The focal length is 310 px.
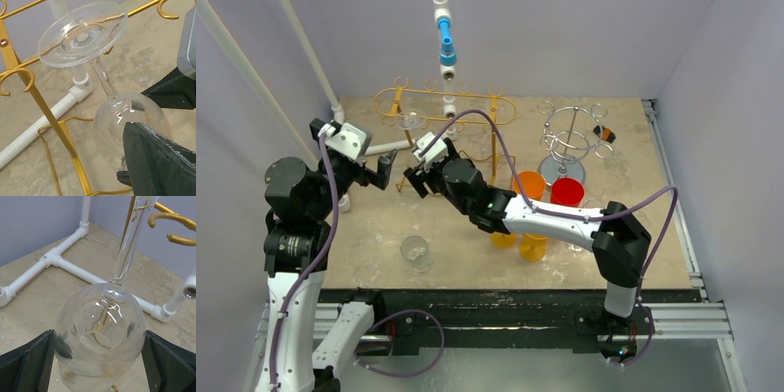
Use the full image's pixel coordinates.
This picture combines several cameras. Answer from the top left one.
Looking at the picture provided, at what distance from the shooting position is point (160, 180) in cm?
10.6

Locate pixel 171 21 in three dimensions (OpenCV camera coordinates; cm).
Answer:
(16.5, -17.6, 72.3)

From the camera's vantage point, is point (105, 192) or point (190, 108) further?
point (105, 192)

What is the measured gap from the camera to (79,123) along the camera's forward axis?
0.615 metres

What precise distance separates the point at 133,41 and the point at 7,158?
1.242ft

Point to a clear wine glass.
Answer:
(83, 37)

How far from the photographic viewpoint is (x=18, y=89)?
70.1cm

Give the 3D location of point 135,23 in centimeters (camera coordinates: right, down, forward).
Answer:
(8.8, -18.1, 74.9)

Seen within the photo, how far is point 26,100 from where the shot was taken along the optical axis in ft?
2.219

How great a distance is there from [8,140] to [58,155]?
0.392 ft

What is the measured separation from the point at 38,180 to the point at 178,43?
0.407 metres

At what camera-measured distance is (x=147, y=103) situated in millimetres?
290

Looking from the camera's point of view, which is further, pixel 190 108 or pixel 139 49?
pixel 139 49

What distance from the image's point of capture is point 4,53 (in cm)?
28.2

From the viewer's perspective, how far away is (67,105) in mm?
620

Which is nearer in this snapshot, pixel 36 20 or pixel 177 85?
pixel 177 85

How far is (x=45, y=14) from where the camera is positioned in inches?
28.10

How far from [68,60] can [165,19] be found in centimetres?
55.6
